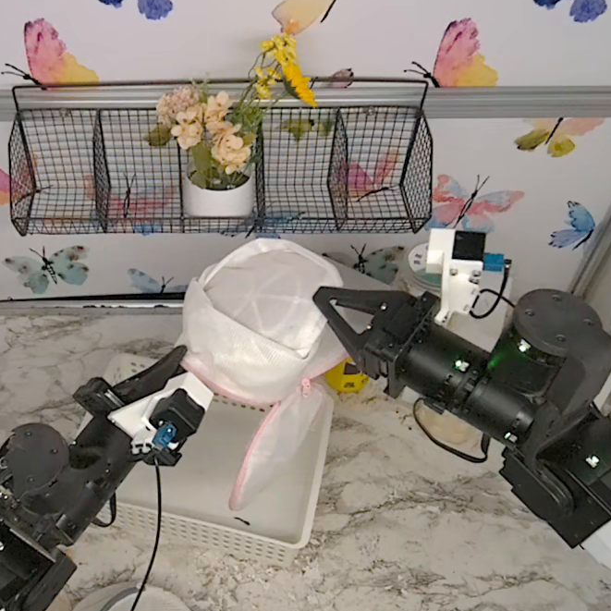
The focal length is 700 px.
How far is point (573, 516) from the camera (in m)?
0.485
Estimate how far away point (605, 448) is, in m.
0.492
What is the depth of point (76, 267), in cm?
122.9
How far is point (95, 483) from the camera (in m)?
0.599
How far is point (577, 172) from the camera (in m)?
1.047
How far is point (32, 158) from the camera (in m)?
0.995
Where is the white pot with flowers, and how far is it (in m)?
(211, 132), 0.825 m
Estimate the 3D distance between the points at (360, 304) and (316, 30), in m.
0.503
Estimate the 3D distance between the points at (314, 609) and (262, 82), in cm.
66.9
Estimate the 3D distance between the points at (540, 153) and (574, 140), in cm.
4.7
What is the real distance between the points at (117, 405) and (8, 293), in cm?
74.8
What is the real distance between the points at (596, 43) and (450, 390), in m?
0.653
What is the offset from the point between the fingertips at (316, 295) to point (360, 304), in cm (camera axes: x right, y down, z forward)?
3.6, 1.0, -1.5
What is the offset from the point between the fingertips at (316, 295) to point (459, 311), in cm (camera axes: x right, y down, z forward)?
11.4, 1.8, -3.3
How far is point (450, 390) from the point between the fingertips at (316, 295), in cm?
14.4
